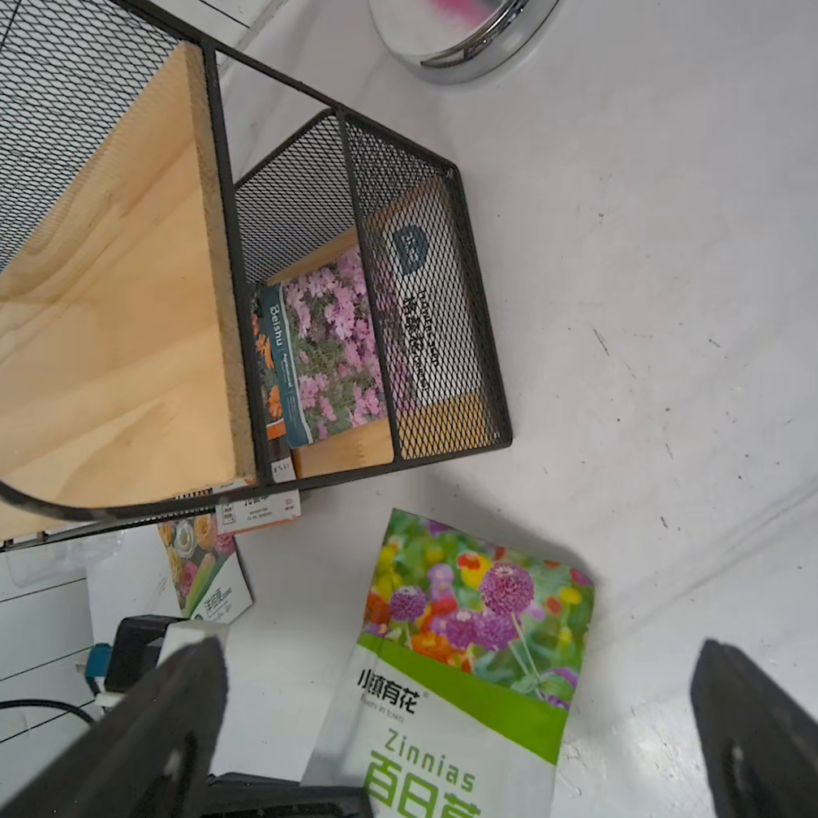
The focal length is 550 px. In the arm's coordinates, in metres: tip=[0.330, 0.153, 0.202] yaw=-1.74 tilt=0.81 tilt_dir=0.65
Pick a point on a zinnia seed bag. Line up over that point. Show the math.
Zinnia seed bag: pixel (442, 727)
Where the gripper would land: (717, 508)
Error right in the image ≈ -0.105 m
Error up in the image ≈ -0.096 m
Image right, in the arm's axes = (cos(yaw), sin(yaw)) = (cos(-1.74), sin(-1.74)) = (-0.168, -0.986)
Image up, in the arm's axes = (-sin(yaw), cos(yaw)) = (0.986, -0.168)
Move = error right × image right + error up × image up = -0.105 × (-0.168, -0.986) + (-0.096) × (0.986, -0.168) = (-0.077, 0.120) m
New position = tip + move = (0.330, 0.153) + (-0.077, 0.120) = (0.253, 0.273) m
Distance to move = √((-0.077)² + 0.120²) = 0.143 m
Lined up to begin with (within 0.02 m)? 0.143 ≥ 0.02, so no
